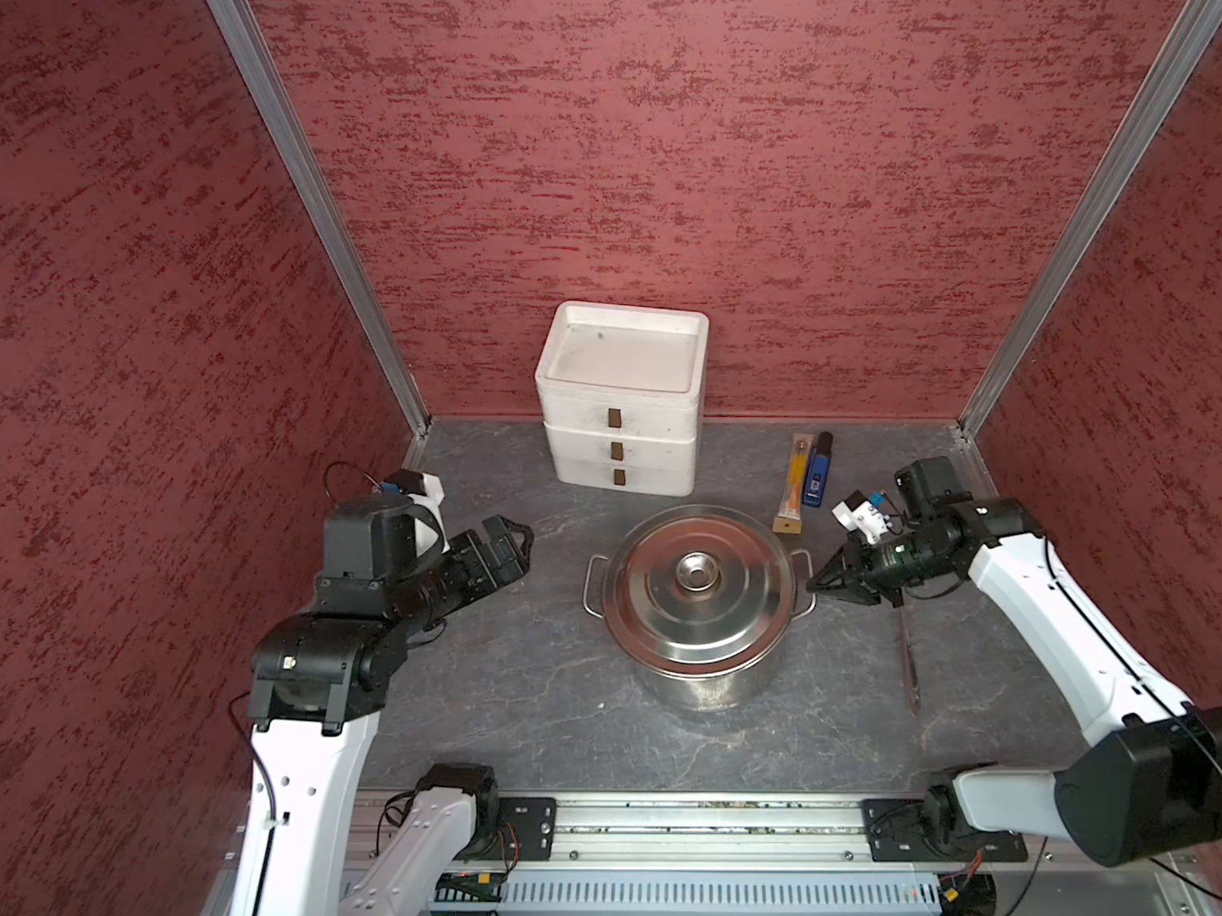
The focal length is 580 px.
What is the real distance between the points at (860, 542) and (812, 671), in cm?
30.3
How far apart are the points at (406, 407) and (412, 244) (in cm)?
36.7
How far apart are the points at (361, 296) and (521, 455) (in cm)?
39.8
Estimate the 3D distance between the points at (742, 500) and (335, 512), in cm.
78.0
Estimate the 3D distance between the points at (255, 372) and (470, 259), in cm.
37.9
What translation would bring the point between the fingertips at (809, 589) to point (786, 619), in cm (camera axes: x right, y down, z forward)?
-3.4, 3.5, -1.9
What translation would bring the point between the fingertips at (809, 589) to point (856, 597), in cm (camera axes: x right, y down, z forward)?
4.1, -0.3, -6.5
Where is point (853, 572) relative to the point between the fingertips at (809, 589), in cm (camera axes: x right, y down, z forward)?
2.9, -3.8, -9.2
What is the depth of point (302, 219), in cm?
88.2
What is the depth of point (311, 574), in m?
0.904
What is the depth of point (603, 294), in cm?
103.4
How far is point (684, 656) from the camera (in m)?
0.803
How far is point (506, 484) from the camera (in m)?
1.126
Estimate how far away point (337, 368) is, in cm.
98.0
